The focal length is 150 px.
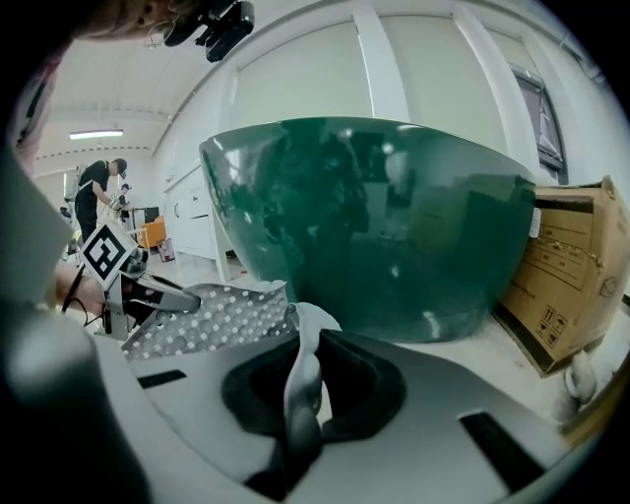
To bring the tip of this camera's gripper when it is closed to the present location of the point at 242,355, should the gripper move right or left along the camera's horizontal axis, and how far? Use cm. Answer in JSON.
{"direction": "left", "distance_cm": 3.1}

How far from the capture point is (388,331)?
37.6 cm

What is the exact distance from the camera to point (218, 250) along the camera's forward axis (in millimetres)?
803

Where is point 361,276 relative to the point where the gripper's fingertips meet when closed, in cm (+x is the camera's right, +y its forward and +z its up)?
(10.3, 21.0, 1.1)

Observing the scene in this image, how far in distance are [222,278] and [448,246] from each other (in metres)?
1.09

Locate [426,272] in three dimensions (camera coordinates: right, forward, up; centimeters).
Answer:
(23.3, 27.6, -3.2)

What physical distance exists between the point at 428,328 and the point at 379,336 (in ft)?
0.48

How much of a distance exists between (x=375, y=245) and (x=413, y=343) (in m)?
0.37

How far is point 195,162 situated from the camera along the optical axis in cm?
70.8

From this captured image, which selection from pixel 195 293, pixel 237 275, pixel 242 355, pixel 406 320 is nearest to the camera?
pixel 242 355

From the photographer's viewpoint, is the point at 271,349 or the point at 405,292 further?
the point at 405,292

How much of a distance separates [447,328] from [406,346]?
0.14 meters

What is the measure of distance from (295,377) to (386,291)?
0.966 feet

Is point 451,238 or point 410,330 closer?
point 451,238

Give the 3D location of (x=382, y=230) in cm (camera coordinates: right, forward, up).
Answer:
(12.2, 26.6, 5.0)

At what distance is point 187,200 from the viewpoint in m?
0.85

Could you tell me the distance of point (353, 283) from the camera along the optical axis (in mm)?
331

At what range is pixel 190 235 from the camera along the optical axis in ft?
3.11

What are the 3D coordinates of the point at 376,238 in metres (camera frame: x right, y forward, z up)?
(0.113, 0.275, 0.036)

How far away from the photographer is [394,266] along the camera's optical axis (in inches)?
11.36

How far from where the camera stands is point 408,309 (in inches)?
12.91

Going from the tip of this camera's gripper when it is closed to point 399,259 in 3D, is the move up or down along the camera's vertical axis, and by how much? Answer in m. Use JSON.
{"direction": "up", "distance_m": 0.049}

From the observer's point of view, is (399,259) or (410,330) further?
(410,330)

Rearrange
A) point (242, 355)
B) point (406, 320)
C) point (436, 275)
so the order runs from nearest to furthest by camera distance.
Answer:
point (242, 355)
point (436, 275)
point (406, 320)

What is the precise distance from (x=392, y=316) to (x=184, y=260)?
2.04 m

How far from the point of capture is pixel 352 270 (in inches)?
12.46

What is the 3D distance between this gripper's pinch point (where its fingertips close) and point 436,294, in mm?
346
